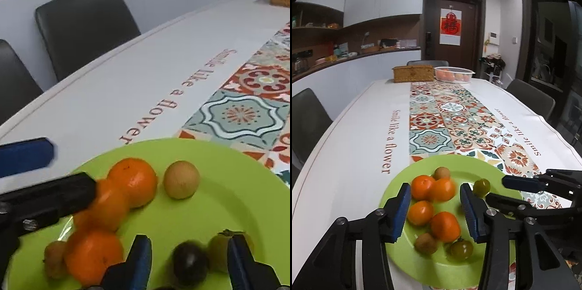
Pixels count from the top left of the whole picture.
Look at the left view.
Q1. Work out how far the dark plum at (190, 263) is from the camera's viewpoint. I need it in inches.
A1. Roughly 5.7 inches.

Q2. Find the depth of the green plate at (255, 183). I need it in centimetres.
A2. The camera is 18.7 centimetres from the green plate at (255, 183).

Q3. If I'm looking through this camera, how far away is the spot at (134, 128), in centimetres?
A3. Looks like 31.2 centimetres.

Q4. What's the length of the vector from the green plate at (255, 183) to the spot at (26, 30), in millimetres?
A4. The distance is about 940 millimetres.

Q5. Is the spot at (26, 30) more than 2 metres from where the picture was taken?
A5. no

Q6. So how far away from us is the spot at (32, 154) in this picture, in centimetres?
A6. I'd say 15.4 centimetres.

